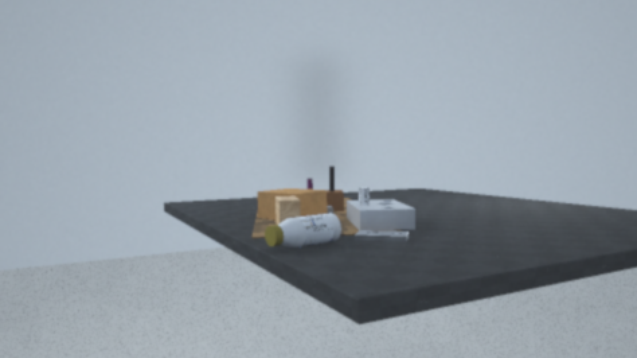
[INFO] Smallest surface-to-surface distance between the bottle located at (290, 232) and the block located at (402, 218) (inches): 3.6 in
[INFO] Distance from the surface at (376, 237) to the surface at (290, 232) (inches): 5.9 in
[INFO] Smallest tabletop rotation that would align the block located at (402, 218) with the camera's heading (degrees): 5°
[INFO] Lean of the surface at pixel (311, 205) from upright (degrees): 0°
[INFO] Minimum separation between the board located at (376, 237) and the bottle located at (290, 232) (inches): 1.2 in
